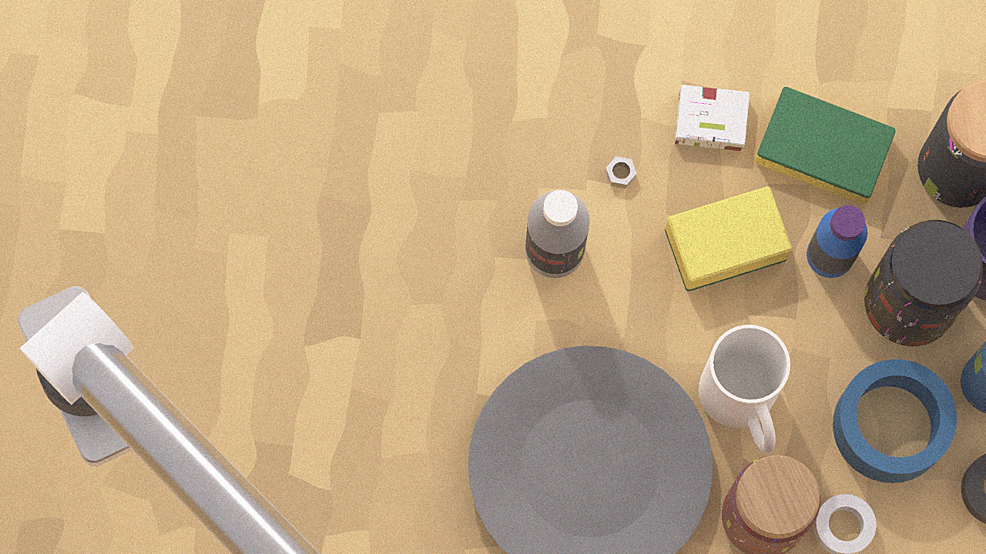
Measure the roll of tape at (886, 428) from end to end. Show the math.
Real size ≈ 11.3 cm
Endpoints: (850, 465), (937, 377)
Size in pixels = √((937 − 850)² + (465 − 377)²) = 124 px
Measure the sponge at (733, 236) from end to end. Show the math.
Real size ≈ 10.6 cm
Endpoints: (674, 255), (782, 221)
Size in pixels = √((782 − 674)² + (255 − 221)²) = 113 px
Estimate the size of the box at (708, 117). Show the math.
Real size ≈ 6.6 cm
Endpoints: (678, 114), (746, 121)
Size in pixels = √((746 − 678)² + (121 − 114)²) = 68 px
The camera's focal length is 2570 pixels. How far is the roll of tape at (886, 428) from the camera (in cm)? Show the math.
Distance = focal length × real size / size in pixels = 2570 × 11.3 / 124 = 234.2 cm
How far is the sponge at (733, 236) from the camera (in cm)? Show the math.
Distance = focal length × real size / size in pixels = 2570 × 10.6 / 113 = 241.1 cm
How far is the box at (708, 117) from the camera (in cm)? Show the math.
Distance = focal length × real size / size in pixels = 2570 × 6.6 / 68 = 249.4 cm
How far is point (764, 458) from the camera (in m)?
2.25
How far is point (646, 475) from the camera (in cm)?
235.6
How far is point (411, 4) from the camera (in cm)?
247.5
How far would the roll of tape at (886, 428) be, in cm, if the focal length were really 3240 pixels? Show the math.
Distance = focal length × real size / size in pixels = 3240 × 11.3 / 124 = 295.3 cm
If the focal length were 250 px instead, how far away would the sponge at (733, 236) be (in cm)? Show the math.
Distance = focal length × real size / size in pixels = 250 × 10.6 / 113 = 23.5 cm
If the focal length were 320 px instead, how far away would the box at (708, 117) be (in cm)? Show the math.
Distance = focal length × real size / size in pixels = 320 × 6.6 / 68 = 31.1 cm
